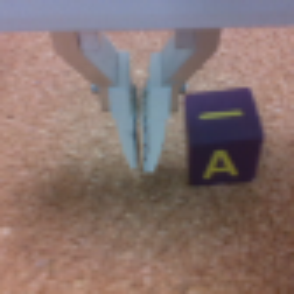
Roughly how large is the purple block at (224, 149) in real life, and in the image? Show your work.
Real size ≈ 4.4 cm
Opposite edges: (221, 93), (227, 181)
Size in pixels = √((227 - 221)² + (181 - 93)²) = 88 px
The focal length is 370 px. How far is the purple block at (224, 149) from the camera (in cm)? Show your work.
Depth = focal length · real size / size in pixels = 370 · 4.4 / 88 = 18.5 cm
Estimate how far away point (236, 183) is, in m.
0.19
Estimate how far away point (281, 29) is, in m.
0.28
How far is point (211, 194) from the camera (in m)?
0.19
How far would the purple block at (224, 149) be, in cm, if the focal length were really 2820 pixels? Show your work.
Depth = focal length · real size / size in pixels = 2820 · 4.4 / 88 = 141.0 cm
